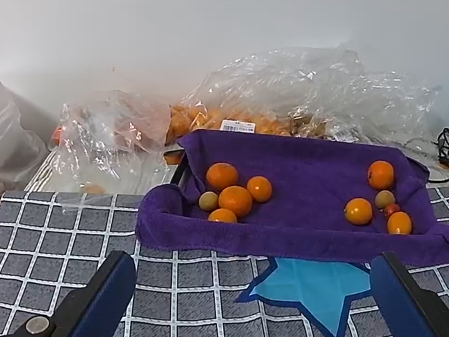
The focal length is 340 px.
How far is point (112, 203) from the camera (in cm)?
39.7
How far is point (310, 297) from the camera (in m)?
0.313
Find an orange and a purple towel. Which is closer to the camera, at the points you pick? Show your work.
Orange: at (235, 198), depth: about 39.0 cm
Purple towel: at (314, 178), depth: about 48.0 cm
Comparison: 39.0 < 48.0
Closer: orange
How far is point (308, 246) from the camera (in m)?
0.345
